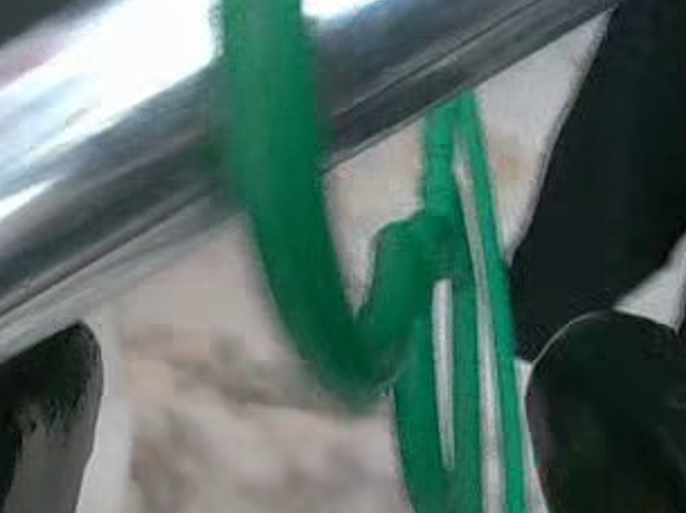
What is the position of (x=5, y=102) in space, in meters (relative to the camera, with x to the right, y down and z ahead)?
(-0.028, -0.013, 0.073)

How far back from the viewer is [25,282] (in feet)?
0.240

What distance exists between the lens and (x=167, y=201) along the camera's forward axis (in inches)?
2.90

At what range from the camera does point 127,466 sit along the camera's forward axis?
3.149 ft

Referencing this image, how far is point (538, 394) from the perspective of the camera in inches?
3.62

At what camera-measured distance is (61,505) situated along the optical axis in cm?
8.2

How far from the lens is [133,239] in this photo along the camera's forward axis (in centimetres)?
7.5

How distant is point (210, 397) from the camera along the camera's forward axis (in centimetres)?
98.6

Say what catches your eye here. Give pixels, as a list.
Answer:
- green hanger [246, 52]

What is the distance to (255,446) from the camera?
940 mm

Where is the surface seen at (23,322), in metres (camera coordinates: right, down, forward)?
(-0.027, 0.006, 0.075)
